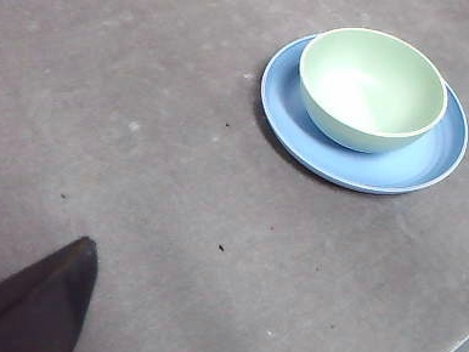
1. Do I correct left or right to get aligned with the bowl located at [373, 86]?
right
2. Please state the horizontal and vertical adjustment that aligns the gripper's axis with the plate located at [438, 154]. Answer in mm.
To center the plate located at [438, 154] on the tool axis, the gripper moves 123 millimeters to the right and 139 millimeters down.
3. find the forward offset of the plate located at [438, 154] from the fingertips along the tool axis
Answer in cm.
35.9 centimeters in the pointing direction.
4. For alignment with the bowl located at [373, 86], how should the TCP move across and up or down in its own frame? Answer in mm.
To center the bowl located at [373, 86] on the tool axis, the gripper moves 69 millimeters to the right and 93 millimeters down.
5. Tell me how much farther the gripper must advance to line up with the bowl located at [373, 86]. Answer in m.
0.420 meters from the fingertips.
